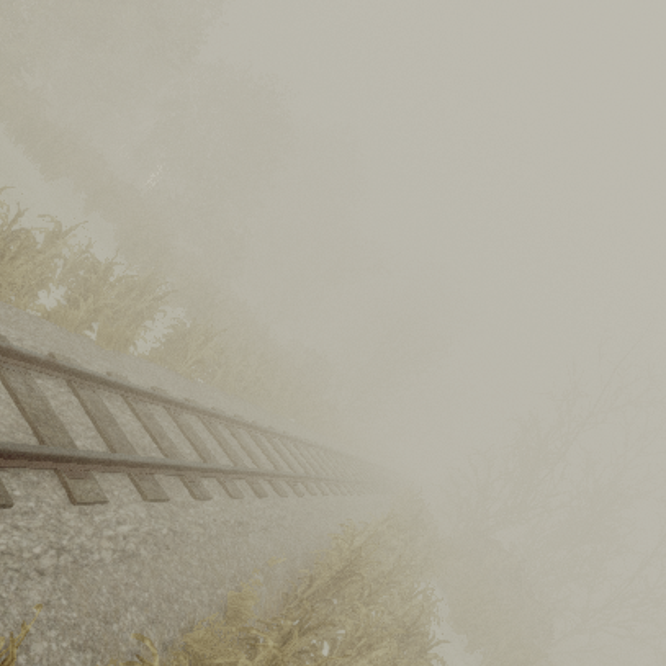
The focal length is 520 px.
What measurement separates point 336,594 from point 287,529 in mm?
1606

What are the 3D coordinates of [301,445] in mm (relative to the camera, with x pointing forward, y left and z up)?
(16248, 1032, -3637)

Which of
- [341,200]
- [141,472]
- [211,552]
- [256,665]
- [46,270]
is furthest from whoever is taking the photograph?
[341,200]

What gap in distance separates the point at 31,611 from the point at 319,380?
26986 mm

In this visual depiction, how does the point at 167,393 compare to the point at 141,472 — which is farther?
the point at 167,393

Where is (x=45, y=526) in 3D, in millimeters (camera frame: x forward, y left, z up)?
(4103, 2450, -1646)

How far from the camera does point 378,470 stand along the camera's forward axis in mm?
30637

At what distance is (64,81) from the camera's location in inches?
1197

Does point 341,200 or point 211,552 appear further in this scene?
point 341,200

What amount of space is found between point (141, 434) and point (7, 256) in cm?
340

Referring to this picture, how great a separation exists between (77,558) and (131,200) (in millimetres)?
22451

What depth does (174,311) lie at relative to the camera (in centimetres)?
2125

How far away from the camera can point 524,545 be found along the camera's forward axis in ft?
104

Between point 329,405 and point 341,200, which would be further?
point 341,200

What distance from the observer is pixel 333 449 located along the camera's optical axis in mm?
21546

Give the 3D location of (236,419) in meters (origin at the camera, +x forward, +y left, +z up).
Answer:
(11.23, 2.15, -1.95)

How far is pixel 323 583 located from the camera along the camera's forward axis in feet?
26.2

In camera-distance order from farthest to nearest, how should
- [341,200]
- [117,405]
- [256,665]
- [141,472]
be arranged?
[341,200]
[117,405]
[141,472]
[256,665]

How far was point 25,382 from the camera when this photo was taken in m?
5.50

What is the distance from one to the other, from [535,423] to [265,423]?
18.8 metres
